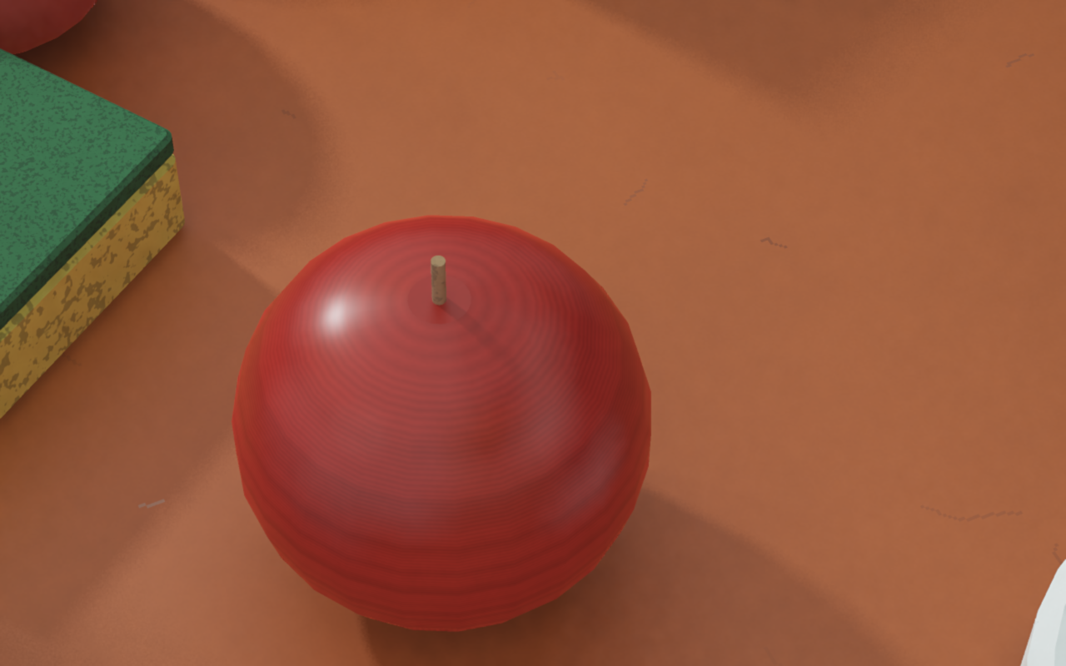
Please report the distance between the lens and pixel 370,569.
A) 726 millimeters B) 245 millimeters C) 422 millimeters D) 1249 millimeters
C) 422 millimeters
Estimate depth: pixel 514,277.
A) 280 millimeters B) 427 millimeters
B) 427 millimeters
Camera distance of pixel 978,345?
A) 257 millimeters B) 507 millimeters C) 999 millimeters D) 130 millimeters
B) 507 millimeters
Pixel 89,235 — depth?
A) 265 millimeters B) 143 millimeters C) 490 millimeters
C) 490 millimeters
whats closer to the camera pixel 993,132 or pixel 48,550
A) pixel 48,550 B) pixel 993,132
A) pixel 48,550
Using depth, how far is pixel 993,132 from pixel 477,201?
A) 71 millimeters B) 194 millimeters C) 117 millimeters D) 322 millimeters
C) 117 millimeters
Calculate the distance from pixel 89,235 to pixel 48,550.
A) 64 millimeters B) 35 millimeters
A) 64 millimeters
